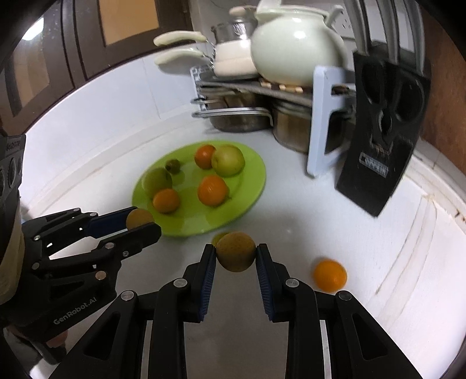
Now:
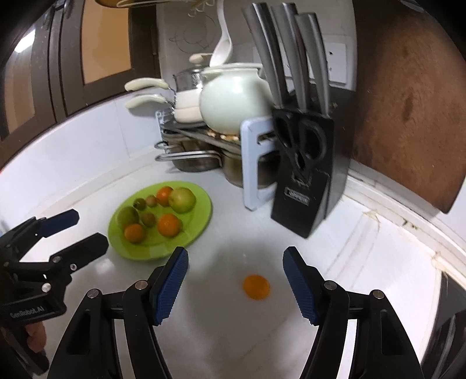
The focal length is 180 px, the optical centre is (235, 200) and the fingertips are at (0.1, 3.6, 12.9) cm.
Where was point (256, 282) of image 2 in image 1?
[331, 269]
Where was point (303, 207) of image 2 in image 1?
[379, 179]
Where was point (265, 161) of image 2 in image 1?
[331, 120]
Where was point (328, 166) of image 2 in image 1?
[414, 133]
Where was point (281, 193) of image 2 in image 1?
[354, 159]
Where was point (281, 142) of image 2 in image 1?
[365, 97]
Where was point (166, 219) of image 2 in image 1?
[210, 183]
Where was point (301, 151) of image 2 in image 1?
[391, 109]
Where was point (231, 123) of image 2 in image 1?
[293, 72]
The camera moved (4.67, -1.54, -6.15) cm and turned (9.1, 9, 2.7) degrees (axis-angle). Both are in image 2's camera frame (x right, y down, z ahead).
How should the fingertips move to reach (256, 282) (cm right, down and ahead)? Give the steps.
Match in image 1: (331, 269)
Lens distortion: too large to triangulate
Depth by eye ≈ 20.3 cm
Right of the camera ≈ 2.6 cm
Down from the camera ≈ 10.0 cm
From the fingertips = (right, down, depth) - fingertips = (2.6, 10.0, 20.3) - (0.1, 3.6, 12.9) = (2.5, 6.4, 7.4) cm
Between the fingers? no
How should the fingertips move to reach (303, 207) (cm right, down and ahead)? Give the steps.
Match in image 1: (379, 179)
Lens distortion: too large to triangulate
Depth by eye ≈ 26.0 cm
Right of the camera ≈ 10.3 cm
Down from the camera ≈ 1.1 cm
From the fingertips = (right, down, depth) - fingertips = (10.3, 1.1, 26.0) - (0.1, 3.6, 12.9) = (10.2, -2.5, 13.1) cm
Between the fingers? no
